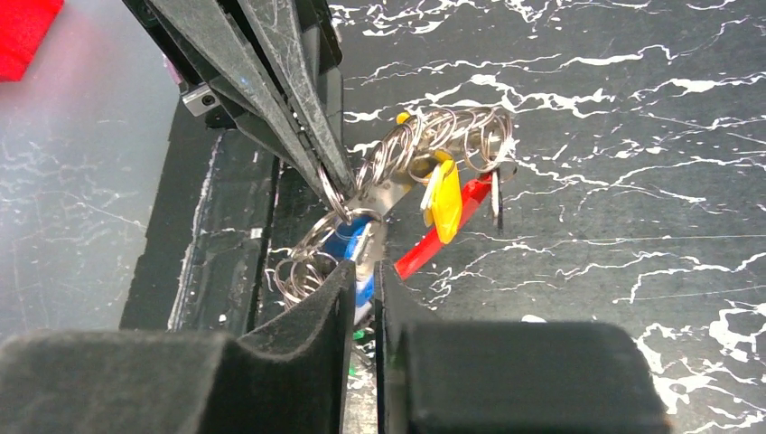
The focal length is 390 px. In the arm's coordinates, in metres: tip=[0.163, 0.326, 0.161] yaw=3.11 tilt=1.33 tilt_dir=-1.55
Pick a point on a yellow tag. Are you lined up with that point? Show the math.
Yellow tag: at (445, 199)
Where the gripper would land if lowered vertically: (413, 332)
Error right in the image ≈ 0.033 m
Error up in the image ≈ 0.024 m
Image right, in the arm's axes = (cos(yaw), sin(yaw)) = (cos(3.11), sin(3.11)) = (-1.000, 0.032)
Image up, in the arm's axes = (-sin(yaw), cos(yaw)) = (-0.032, -1.000)
Move = error right * image right + error up * image up = 0.033 * (-1.000, 0.032) + 0.024 * (-0.032, -1.000) = (-0.034, -0.023) m
New position = tip + move = (0.163, 0.326) + (-0.034, -0.023) = (0.129, 0.303) m
Distance to move = sqrt((-0.034)^2 + (-0.023)^2) = 0.041 m
Lined up (within 0.02 m)? 0.041 >= 0.02, so no
